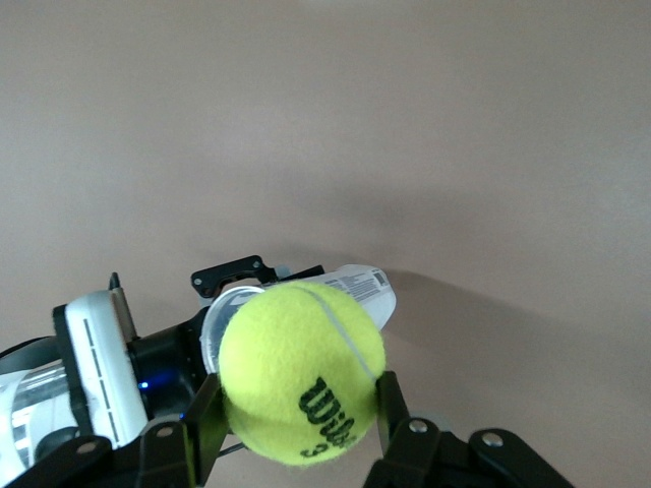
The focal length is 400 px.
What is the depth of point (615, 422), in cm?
34.8
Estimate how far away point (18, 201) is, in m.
0.78
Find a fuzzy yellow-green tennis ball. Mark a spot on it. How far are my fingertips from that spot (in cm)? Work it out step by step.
Where the fingertips would meet: at (301, 388), depth: about 16.4 cm
Fuzzy yellow-green tennis ball: at (301, 351), depth: about 12.3 cm
Ahead = object depth - fingertip depth = 12.3 - 16.4 = -4.1 cm
Right of the fingertips: about 0.3 cm
Down from the fingertips: about -2.7 cm
Total distance = sqrt(ahead^2 + right^2 + down^2) = sqrt((-4.1)^2 + 0.3^2 + (-2.7)^2) = 4.9 cm
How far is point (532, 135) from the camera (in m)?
0.36
